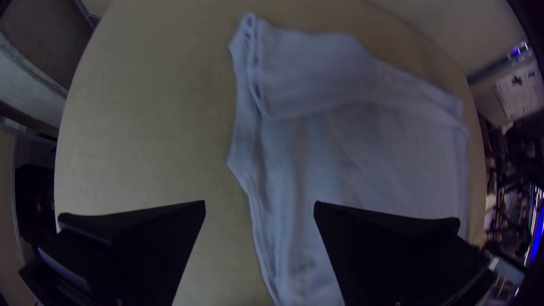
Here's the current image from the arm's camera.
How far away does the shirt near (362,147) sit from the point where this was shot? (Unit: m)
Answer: 0.248 m
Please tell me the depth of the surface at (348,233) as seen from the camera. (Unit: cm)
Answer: 7.2 cm
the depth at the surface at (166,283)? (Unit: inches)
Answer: 2.4 in
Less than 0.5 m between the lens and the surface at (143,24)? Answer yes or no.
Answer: Yes
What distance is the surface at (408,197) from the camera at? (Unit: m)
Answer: 0.252 m
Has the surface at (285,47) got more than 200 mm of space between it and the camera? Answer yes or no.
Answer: Yes
